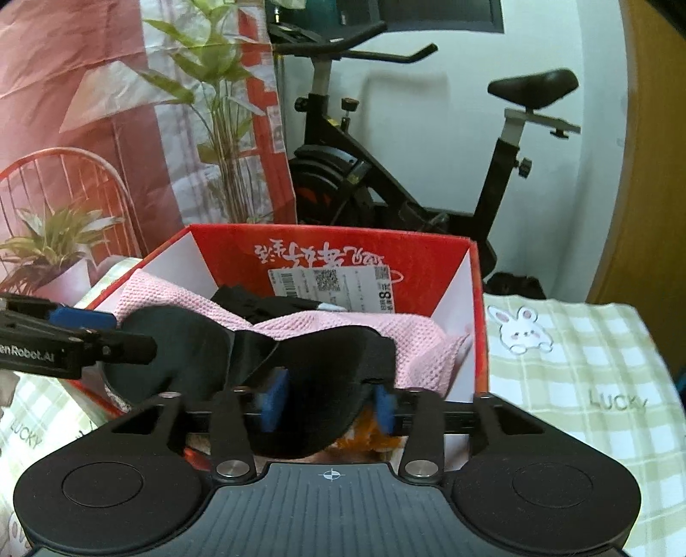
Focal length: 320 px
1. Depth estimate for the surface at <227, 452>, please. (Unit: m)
The surface at <227, 452> sits about 0.061 m away.
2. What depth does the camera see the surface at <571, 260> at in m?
The depth is 0.786 m.
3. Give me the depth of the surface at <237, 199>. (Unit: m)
Somewhere near 0.838 m.
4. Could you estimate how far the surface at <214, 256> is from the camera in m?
Estimated at 0.356 m.
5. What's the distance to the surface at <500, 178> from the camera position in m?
0.708 m.
